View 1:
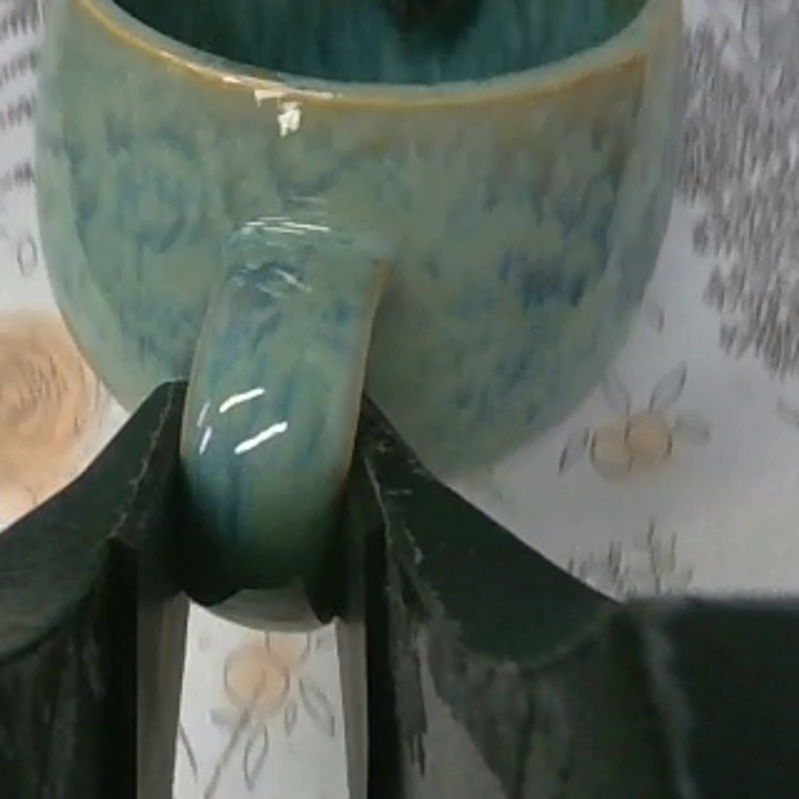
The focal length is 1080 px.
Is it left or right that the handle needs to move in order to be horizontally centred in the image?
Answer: right
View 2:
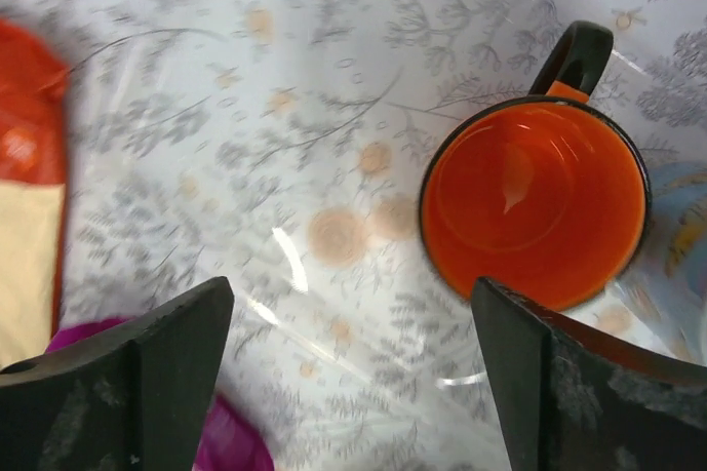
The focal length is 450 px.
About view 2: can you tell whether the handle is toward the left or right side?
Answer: right
